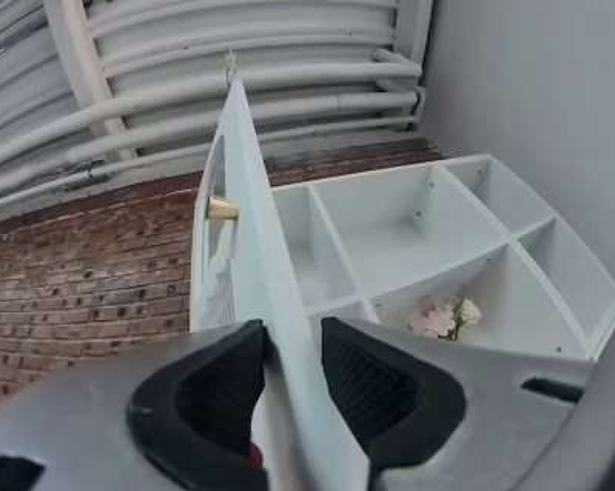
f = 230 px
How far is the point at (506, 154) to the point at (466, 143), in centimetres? 25.5 centimetres
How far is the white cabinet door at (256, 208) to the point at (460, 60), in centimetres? 146.8 centimetres
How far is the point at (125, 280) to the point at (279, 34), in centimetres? 144.1 centimetres
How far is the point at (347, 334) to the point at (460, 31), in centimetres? 153.6 centimetres
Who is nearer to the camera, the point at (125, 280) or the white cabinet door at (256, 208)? the white cabinet door at (256, 208)
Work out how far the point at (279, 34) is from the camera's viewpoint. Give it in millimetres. 973 millimetres
